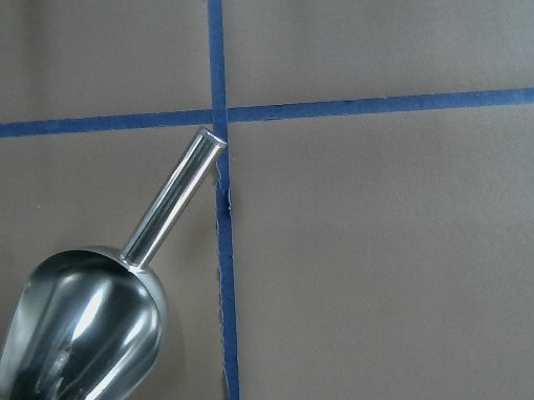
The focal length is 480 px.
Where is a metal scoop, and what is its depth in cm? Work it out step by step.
Pixel: (84, 344)
Opposite edges: (49, 258), (164, 297)
Apparent size = √((164 - 49)² + (297 - 258)²) = 121 px
Real size ≈ 7.5 cm
Distance = focal length × real size / apparent size = 480 × 7.5 / 121 = 29.8 cm
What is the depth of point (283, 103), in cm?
33.6
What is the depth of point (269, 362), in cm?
34.0
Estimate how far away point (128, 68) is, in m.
0.343
